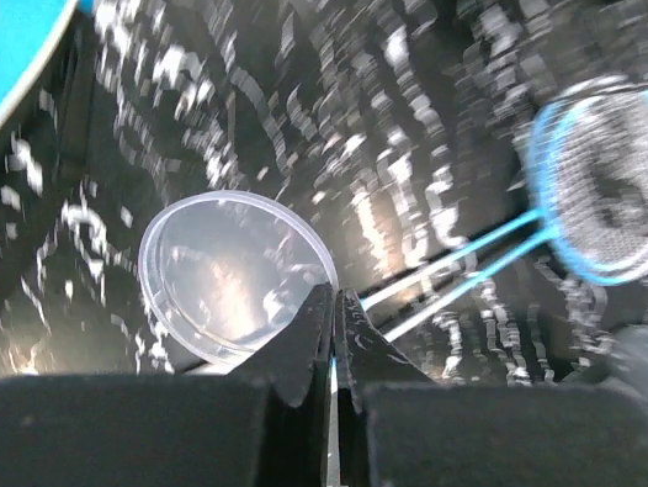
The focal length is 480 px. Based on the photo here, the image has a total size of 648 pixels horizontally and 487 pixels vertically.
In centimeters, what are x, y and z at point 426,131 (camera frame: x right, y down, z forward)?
(9.2, -10.0, 42.3)

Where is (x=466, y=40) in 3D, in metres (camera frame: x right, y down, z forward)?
(0.134, -0.192, 0.443)

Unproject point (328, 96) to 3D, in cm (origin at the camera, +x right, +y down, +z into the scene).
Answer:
(0.4, -12.0, 39.1)

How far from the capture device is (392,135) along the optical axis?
1.346 ft

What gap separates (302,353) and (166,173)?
285 mm

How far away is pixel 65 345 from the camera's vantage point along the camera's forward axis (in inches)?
12.51

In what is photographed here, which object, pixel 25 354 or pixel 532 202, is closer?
pixel 25 354

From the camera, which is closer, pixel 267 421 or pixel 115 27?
pixel 267 421

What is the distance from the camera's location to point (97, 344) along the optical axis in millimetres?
325

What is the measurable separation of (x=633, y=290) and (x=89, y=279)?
0.53m

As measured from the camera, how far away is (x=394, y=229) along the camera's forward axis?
1.335ft

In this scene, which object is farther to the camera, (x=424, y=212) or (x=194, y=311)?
(x=424, y=212)

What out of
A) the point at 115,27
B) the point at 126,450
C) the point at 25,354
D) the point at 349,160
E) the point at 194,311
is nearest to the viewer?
the point at 126,450

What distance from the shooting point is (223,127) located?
0.36 m

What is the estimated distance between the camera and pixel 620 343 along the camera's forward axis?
0.49 metres

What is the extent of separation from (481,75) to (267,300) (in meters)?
0.37

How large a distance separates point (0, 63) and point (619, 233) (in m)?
0.56

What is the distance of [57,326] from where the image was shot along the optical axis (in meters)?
0.32

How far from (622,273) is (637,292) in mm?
39

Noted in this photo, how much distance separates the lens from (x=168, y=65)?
347mm

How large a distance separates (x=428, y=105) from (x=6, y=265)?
345 millimetres

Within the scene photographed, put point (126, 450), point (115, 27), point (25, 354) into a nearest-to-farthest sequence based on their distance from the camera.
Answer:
point (126, 450)
point (25, 354)
point (115, 27)

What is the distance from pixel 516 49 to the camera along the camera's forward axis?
464 mm
